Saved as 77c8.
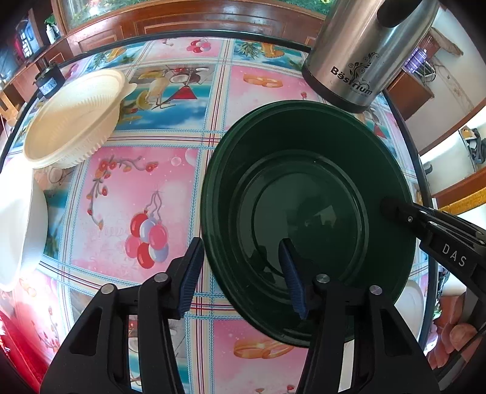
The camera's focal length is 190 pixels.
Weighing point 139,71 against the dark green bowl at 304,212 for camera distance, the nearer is the dark green bowl at 304,212.
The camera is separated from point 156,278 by 0.072 m.
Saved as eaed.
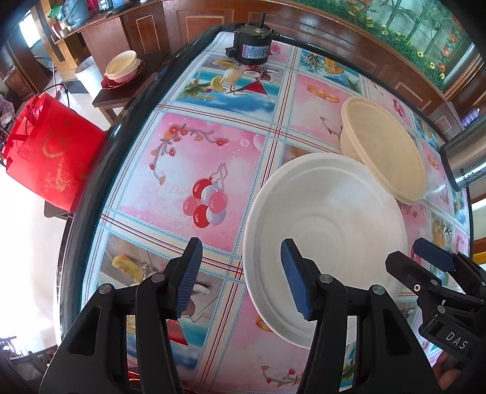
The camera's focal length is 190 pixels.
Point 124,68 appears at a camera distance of 0.465 m.
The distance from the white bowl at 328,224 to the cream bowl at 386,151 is 0.151 m.
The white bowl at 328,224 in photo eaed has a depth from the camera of 0.160 m.
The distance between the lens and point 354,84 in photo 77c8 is 0.168 m.
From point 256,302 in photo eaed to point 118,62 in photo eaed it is 0.854 m.
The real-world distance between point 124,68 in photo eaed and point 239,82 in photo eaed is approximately 0.598 m.
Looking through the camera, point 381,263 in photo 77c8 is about 0.122 m away.
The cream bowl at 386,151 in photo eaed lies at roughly 0.194 m from the camera.
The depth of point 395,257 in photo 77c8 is 0.112 m.
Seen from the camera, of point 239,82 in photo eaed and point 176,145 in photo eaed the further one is point 239,82 in photo eaed.
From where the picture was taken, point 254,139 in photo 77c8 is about 0.122 m away.
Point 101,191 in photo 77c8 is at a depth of 0.137 m.
